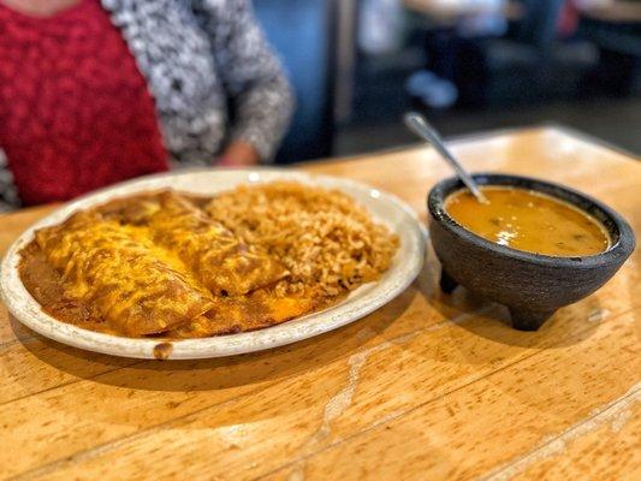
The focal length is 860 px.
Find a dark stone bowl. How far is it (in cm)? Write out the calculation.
Position in the image: (518, 266)
Edges: (432, 242), (619, 266)
Span in the image = sqrt((619 - 432)^2 + (266 - 242)^2) = 189 px
True span ≈ 12.0 cm
Depth = focal length * true span / span in the image = 860 * 12.0 / 189 = 54.6 cm
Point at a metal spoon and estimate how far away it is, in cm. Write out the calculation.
Position in the image: (443, 150)
Edges: (408, 112), (487, 202)
Span in the image = sqrt((487 - 408)^2 + (202 - 112)^2) = 120 px
True span ≈ 9.1 cm
Depth = focal length * true span / span in the image = 860 * 9.1 / 120 = 65.2 cm
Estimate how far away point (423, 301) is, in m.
0.604
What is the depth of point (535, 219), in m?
0.589
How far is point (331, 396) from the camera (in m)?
0.518
